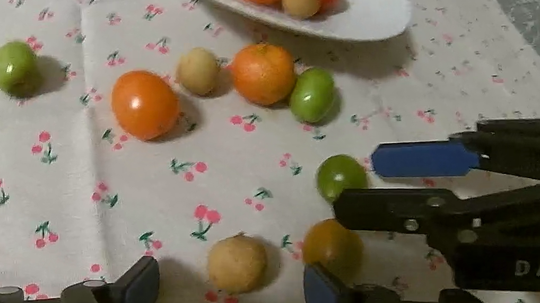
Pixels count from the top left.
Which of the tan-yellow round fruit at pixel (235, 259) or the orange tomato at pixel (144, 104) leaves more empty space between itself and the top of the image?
the tan-yellow round fruit
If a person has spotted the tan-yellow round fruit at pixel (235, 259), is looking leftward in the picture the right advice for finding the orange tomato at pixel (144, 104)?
yes
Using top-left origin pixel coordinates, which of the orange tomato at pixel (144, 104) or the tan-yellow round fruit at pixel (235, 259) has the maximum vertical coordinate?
the tan-yellow round fruit
